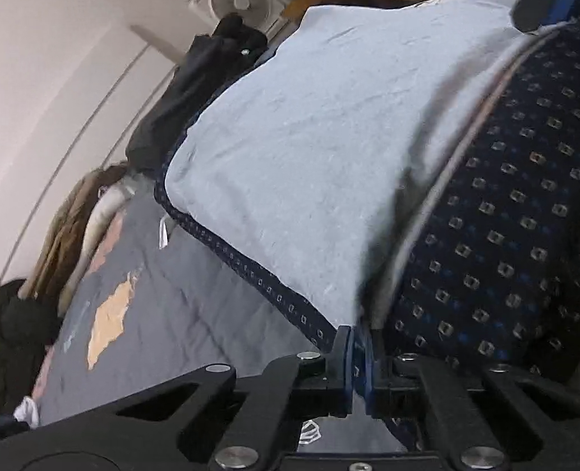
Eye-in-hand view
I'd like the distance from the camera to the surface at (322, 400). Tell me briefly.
The surface at (322, 400) is at a depth of 10.1cm.
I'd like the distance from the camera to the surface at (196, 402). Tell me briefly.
The surface at (196, 402) is at a depth of 8.4cm.
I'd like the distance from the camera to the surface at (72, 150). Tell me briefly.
The surface at (72, 150) is at a depth of 147.5cm.
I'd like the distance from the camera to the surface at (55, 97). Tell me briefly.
The surface at (55, 97) is at a depth of 142.9cm.
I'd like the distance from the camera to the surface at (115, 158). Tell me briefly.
The surface at (115, 158) is at a depth of 153.8cm.
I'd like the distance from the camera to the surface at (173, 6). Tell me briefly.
The surface at (173, 6) is at a depth of 156.8cm.
